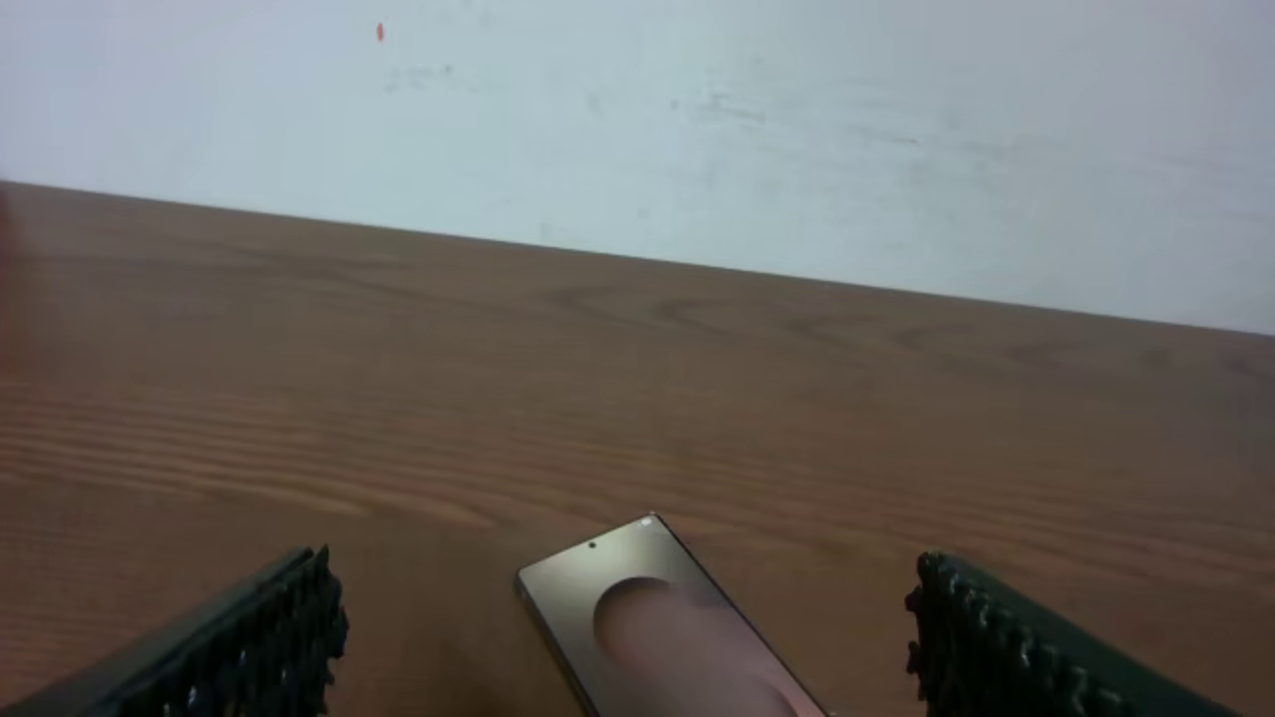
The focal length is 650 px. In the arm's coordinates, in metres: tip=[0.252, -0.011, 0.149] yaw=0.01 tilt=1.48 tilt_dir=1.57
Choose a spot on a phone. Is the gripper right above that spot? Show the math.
Phone: at (662, 650)
Going straight down, the gripper lands: below the image
Error right in the image ≈ 0.031 m
Error up in the image ≈ 0.098 m
Image right, in the arm's axes = (cos(yaw), sin(yaw)) = (cos(0.01), sin(0.01)) = (1.000, 0.010)
Image up, in the arm's axes = (-sin(yaw), cos(yaw)) = (-0.010, 1.000)
Move = error right × image right + error up × image up = 0.031 × (1.000, 0.010) + 0.098 × (-0.010, 1.000) = (0.030, 0.098) m
New position = tip + move = (0.252, -0.011) + (0.030, 0.098) = (0.282, 0.087) m
Length of the move = √(0.030² + 0.098²) = 0.102 m
Lined up (within 0.02 m)? 0.102 ≥ 0.02, so no
